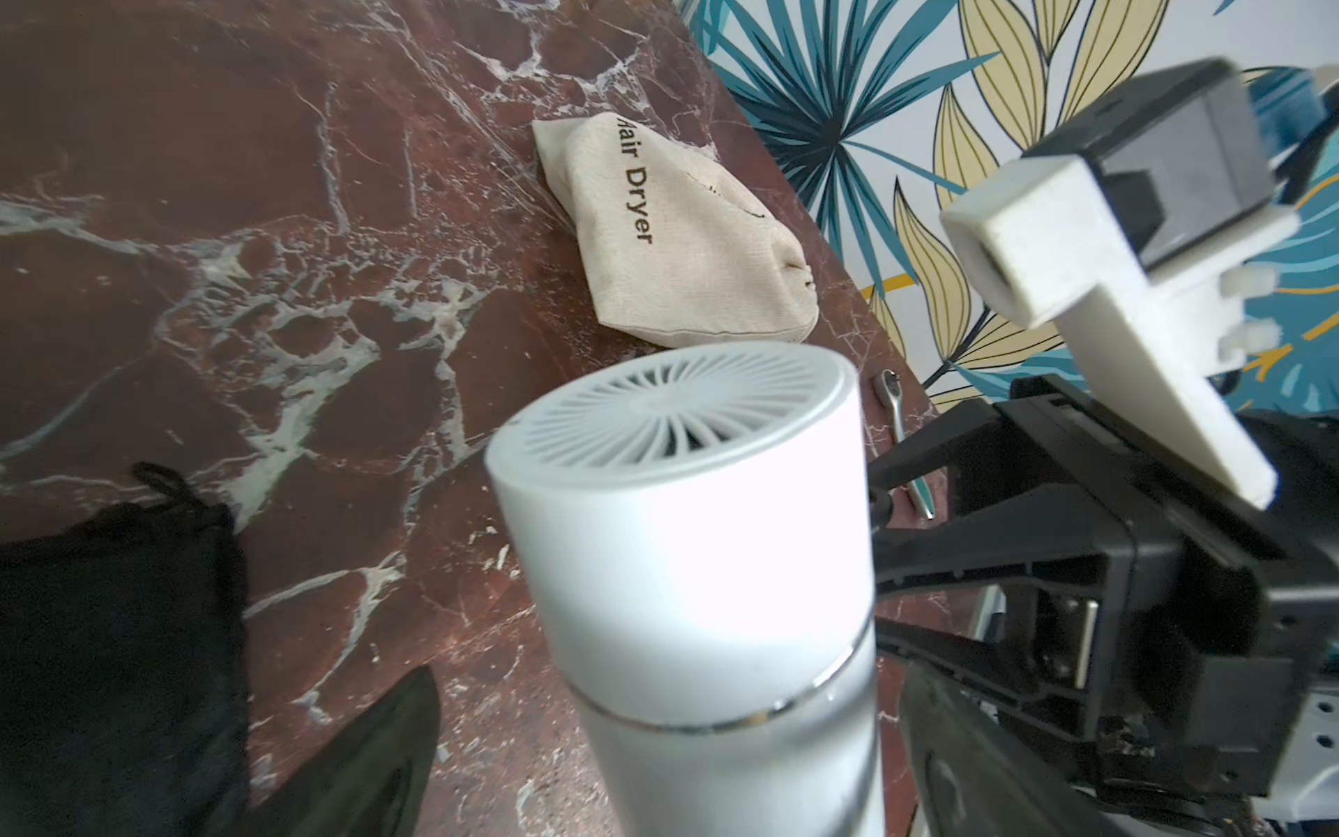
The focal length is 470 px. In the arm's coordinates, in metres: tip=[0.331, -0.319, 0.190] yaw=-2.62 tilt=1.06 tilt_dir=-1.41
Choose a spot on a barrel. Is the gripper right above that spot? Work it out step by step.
Barrel: pixel (689, 543)
Spot straight below the gripper: (669, 681)
Gap right in the image ≈ -0.022 m (measured in the arm's xy plane; from this camera angle, the point appears right of the landing spot)
Gap up in the image ≈ 0.015 m
Image right, in the arm's axes = (cos(yaw), sin(yaw)) = (cos(-2.62), sin(-2.62)) = (-0.867, -0.498)
Image up, in the arm's axes = (-sin(yaw), cos(yaw)) = (0.498, -0.867)
Move = gap right · image right + gap up · image up = -0.022 · (-0.867, -0.498) + 0.015 · (0.498, -0.867) = (0.027, -0.002) m
Target = tip + move = (0.331, -0.319) + (0.027, -0.002) = (0.358, -0.321) m
Length of the move = √(0.027² + (-0.002)²) = 0.027 m
Lined up (within 0.02 m)? 0.027 ≥ 0.02, so no
